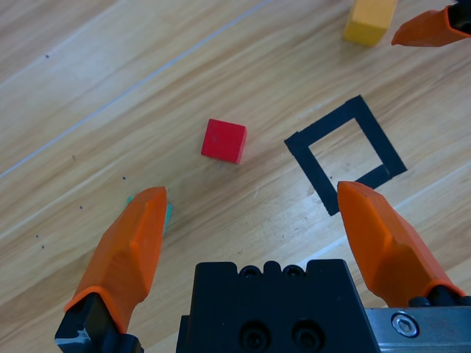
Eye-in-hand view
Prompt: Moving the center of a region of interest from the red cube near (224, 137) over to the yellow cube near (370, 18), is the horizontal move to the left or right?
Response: right

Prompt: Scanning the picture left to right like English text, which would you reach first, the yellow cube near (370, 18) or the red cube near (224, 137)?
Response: the red cube

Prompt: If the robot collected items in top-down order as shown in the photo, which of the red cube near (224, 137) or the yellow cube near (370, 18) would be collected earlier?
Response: the yellow cube

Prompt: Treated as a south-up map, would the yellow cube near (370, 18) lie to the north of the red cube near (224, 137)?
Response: no

